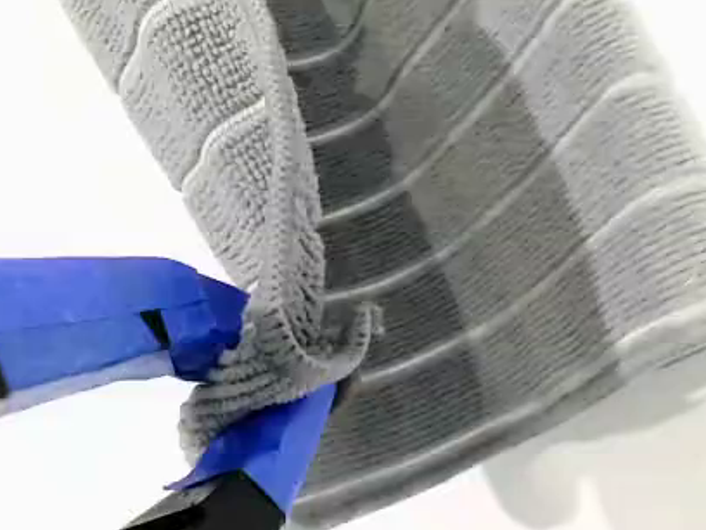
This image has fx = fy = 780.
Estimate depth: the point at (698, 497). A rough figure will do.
18 cm
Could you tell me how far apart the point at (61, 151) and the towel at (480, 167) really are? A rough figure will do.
24 cm
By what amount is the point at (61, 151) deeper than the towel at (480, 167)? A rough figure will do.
18 cm
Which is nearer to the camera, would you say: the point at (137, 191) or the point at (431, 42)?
The point at (431, 42)
